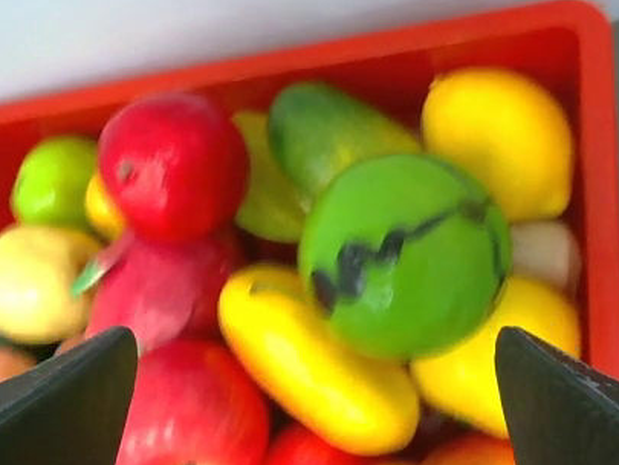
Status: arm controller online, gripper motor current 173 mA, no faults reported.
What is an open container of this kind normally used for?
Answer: Holding and carrying items.
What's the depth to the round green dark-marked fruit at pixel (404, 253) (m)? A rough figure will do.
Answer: 0.20 m
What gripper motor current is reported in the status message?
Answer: 173 mA
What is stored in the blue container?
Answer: The container is red; it holds fruit-like items.
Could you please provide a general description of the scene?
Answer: A red container holds an assortment of brightly coloured fruit-like items in red, yellow and green. They are piled closely together, and some partly cover others. Two dark gripper fingers extend into view from the lower corners.
